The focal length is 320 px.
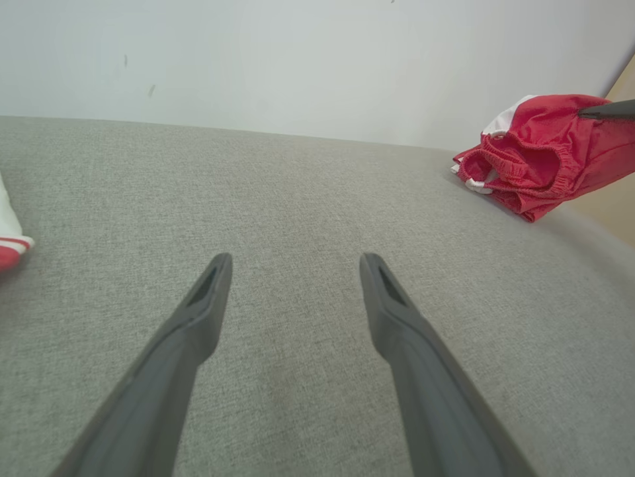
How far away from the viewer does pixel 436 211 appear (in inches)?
13.62

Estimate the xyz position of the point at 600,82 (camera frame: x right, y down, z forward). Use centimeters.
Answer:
(71.3, -39.4, 83.7)

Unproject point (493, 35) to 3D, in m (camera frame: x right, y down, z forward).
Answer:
(0.339, -0.392, 0.643)

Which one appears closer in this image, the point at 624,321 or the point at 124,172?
the point at 124,172

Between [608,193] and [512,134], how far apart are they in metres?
0.763

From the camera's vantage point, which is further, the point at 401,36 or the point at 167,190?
the point at 401,36

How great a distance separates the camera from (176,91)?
44.6cm

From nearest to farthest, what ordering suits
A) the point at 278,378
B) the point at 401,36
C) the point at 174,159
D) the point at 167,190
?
the point at 278,378 < the point at 167,190 < the point at 174,159 < the point at 401,36

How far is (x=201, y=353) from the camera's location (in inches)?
3.07

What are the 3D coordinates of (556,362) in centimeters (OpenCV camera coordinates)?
(16.6, 8.6, 22.4)

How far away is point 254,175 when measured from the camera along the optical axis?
0.283 meters

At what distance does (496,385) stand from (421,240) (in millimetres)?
127

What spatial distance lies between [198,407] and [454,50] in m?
0.725

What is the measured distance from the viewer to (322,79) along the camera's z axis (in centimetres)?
54.3

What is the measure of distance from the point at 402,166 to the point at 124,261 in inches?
13.96

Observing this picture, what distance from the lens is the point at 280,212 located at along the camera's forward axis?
24.9 centimetres

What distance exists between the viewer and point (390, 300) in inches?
3.22

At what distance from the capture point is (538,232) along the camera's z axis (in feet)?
1.279

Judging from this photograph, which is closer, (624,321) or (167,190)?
(167,190)

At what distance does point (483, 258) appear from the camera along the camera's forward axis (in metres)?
0.296

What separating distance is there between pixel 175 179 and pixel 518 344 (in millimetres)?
276

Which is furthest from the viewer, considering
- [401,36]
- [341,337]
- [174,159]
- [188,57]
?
[401,36]
